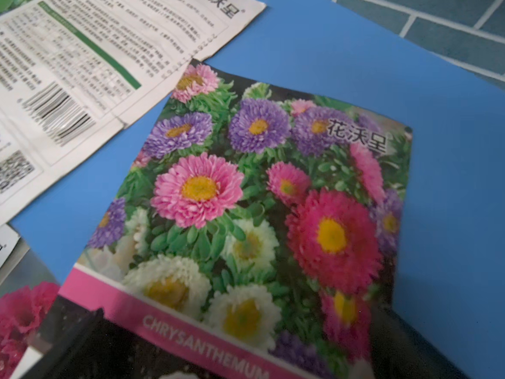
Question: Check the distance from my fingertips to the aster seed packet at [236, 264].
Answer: 17 millimeters

